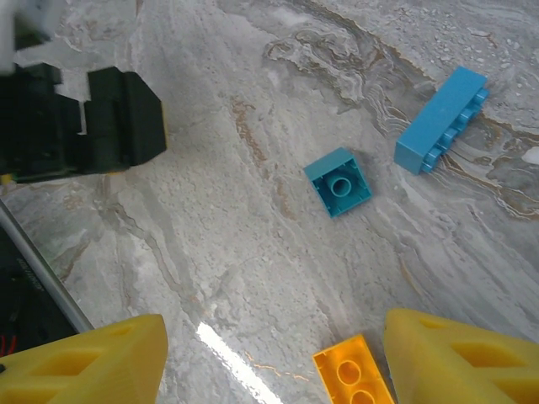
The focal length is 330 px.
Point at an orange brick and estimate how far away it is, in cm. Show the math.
Pixel: (350, 379)
Edges: (327, 390), (377, 368)
Size in pixels = √((377 − 327)² + (390 − 368)²) = 55 px
True size ≈ 3.1 cm
Distance from the camera = focal length × true size / size in pixels = 330 × 3.1 / 55 = 18.6 cm
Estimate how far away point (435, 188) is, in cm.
21.6
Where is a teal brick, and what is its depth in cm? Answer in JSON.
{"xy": [339, 181], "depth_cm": 22.1}
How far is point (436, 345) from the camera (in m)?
0.068
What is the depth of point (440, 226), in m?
0.209
